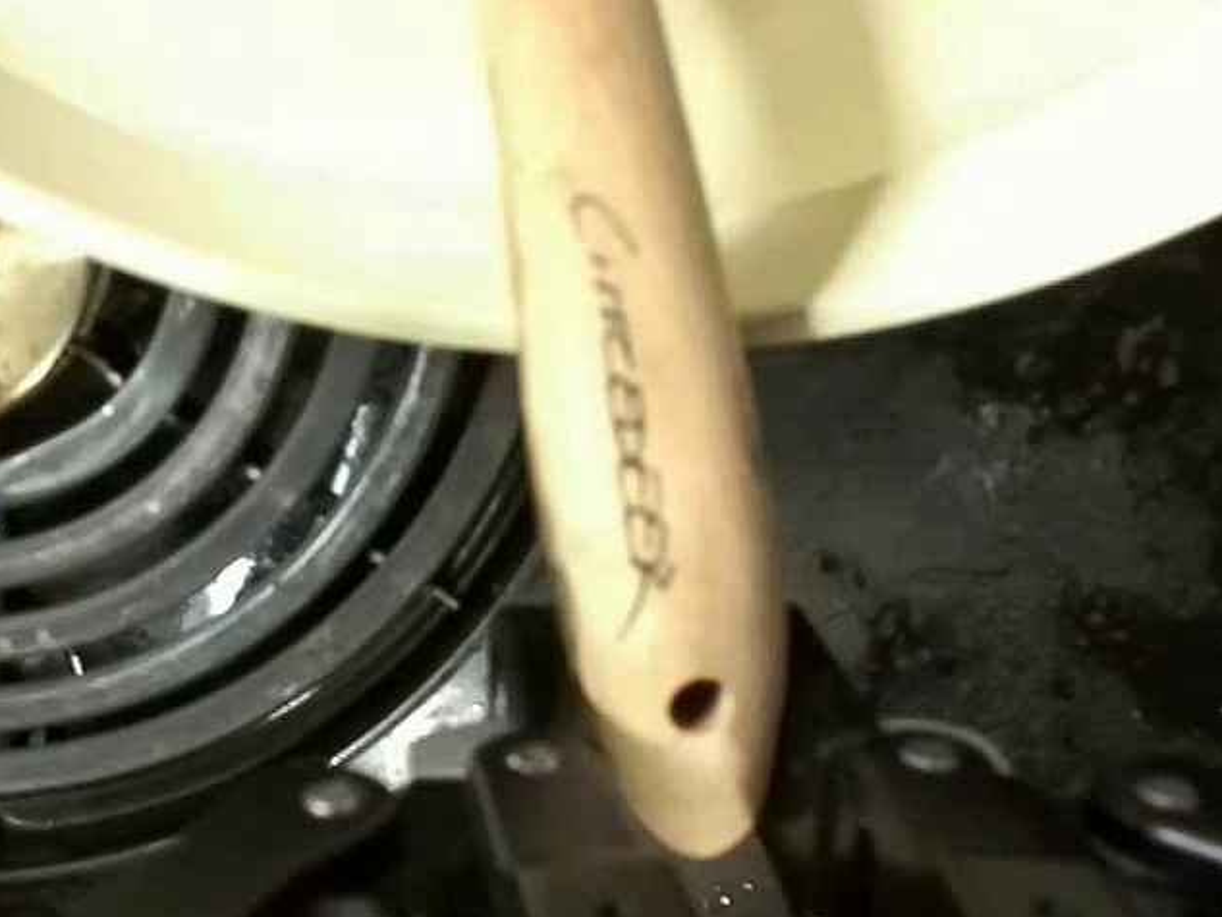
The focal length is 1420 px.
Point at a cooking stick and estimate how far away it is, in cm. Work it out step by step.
Pixel: (639, 406)
Edges: (521, 374), (740, 341)
Span in the image = √((740 - 521)² + (374 - 341)²) = 221 px
Real span ≈ 2.1 cm
Distance = focal length · real span / span in the image = 1420 · 2.1 / 221 = 13.5 cm
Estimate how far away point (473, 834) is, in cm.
12.6
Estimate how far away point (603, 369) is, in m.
0.135
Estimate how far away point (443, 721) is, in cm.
23.4
